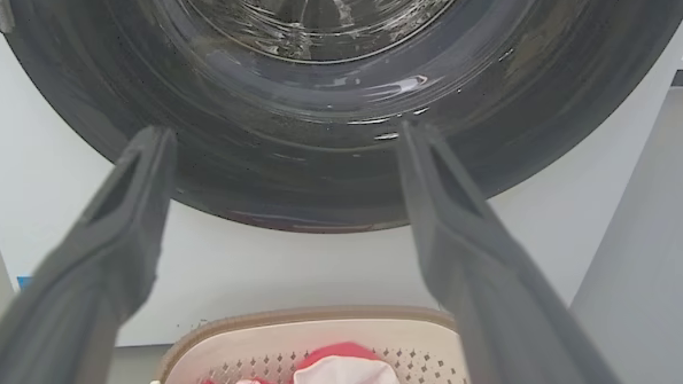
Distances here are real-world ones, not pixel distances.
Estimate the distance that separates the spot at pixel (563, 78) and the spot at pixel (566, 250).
25.6 cm.
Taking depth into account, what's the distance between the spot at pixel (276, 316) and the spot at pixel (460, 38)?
30.0 cm.
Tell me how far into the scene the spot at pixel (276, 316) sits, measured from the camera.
53.7 cm.
